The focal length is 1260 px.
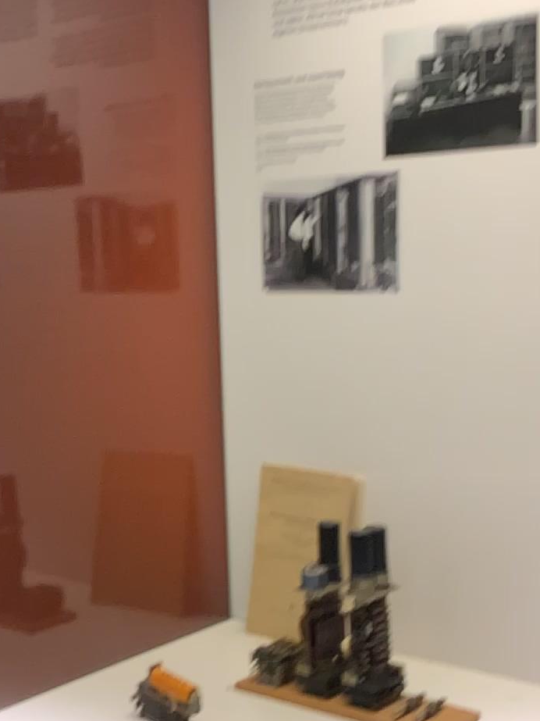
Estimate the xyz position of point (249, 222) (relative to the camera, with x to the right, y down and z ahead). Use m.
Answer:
(-0.03, -0.18, 1.65)

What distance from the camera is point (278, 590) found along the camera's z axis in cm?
164

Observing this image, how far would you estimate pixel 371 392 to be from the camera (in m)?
1.57

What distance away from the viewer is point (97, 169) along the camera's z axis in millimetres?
1861

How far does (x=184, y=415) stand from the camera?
1.82 m

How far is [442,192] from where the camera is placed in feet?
4.89

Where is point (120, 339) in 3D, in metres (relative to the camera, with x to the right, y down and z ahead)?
(-0.22, -0.03, 1.88)

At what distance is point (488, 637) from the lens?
150cm

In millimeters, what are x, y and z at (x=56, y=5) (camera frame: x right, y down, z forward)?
(-322, -535, 1879)

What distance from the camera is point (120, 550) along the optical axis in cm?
192

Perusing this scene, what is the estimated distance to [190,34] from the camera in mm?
1730

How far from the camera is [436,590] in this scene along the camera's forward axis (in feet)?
5.05
